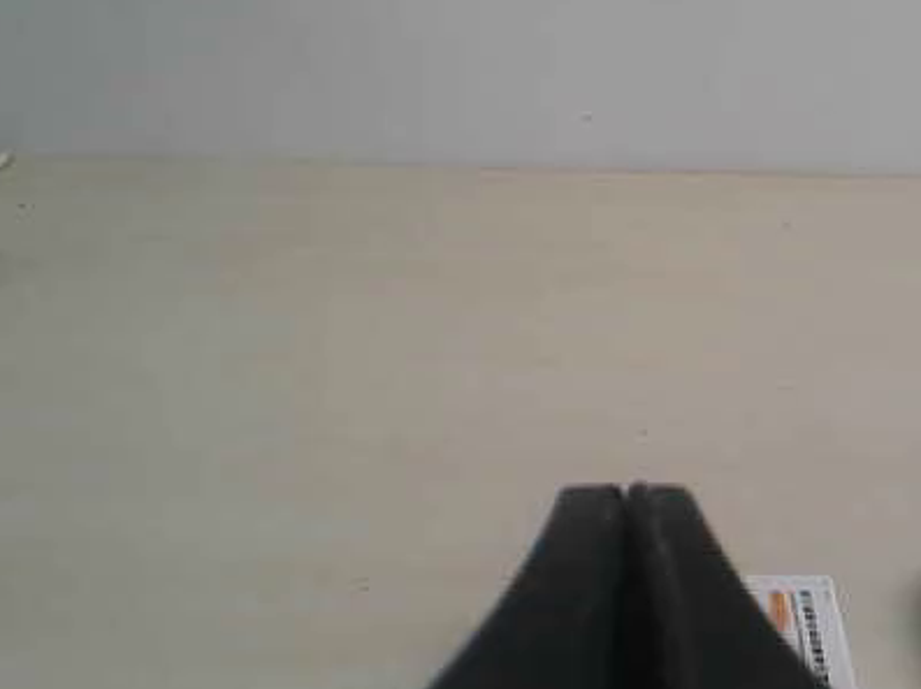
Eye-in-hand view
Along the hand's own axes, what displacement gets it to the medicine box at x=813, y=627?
right by 61 mm, then down by 174 mm, then forward by 213 mm
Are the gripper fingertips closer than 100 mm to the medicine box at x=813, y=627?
no
